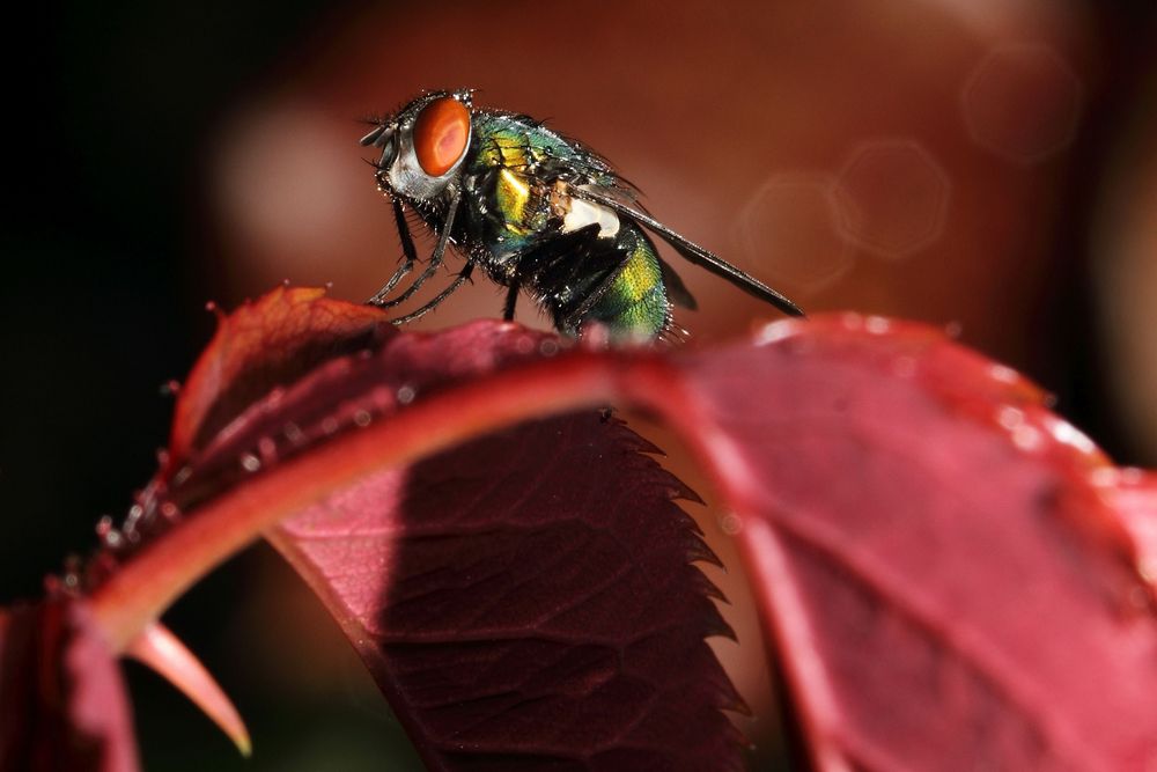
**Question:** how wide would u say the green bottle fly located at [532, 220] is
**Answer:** 0.4 cm

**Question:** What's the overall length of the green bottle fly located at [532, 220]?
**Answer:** 1.1 cm

